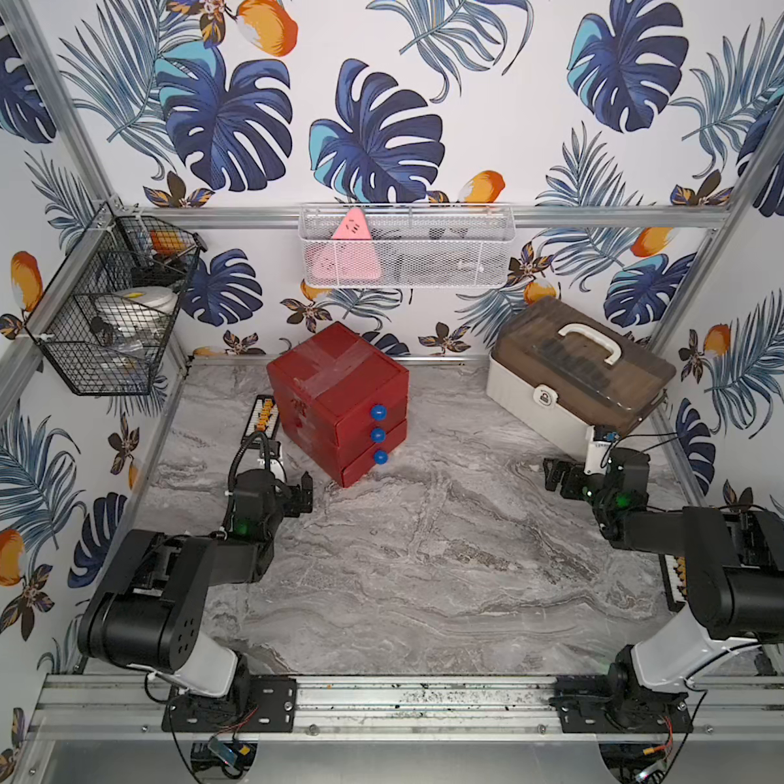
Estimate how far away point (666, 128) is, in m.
0.843
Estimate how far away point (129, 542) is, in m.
0.506
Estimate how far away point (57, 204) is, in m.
0.817
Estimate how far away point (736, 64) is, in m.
0.770
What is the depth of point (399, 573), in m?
0.895
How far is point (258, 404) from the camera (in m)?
1.130
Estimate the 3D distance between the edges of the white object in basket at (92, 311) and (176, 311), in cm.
13.2
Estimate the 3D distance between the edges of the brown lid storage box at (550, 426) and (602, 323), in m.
0.243
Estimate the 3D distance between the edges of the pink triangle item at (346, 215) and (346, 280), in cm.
11.8
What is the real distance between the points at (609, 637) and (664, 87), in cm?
91.7
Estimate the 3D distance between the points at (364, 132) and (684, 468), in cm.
97.0
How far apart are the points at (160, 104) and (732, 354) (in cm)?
114.1
